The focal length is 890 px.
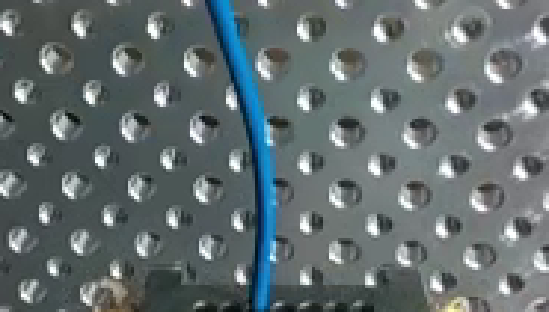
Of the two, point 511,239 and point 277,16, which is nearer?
point 277,16

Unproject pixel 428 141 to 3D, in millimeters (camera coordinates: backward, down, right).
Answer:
(-251, -4, 43)

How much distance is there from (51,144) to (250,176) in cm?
5.9

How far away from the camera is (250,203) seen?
26.3 cm

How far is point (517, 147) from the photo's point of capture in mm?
247

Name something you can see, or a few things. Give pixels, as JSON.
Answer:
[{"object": "blue cable", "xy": [244, 81]}]

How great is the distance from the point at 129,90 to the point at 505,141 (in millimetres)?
105

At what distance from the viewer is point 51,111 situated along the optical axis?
255 millimetres

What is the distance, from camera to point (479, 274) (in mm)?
268

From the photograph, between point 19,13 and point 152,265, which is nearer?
point 19,13

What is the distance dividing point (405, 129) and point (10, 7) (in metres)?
0.111

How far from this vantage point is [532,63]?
236mm

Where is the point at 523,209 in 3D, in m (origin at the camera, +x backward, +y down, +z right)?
(-0.256, 0.015, 0.071)

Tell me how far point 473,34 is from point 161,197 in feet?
0.329

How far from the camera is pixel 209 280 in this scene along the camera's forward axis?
0.911ft

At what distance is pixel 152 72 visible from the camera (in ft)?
0.810

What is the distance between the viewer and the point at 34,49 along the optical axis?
247 mm
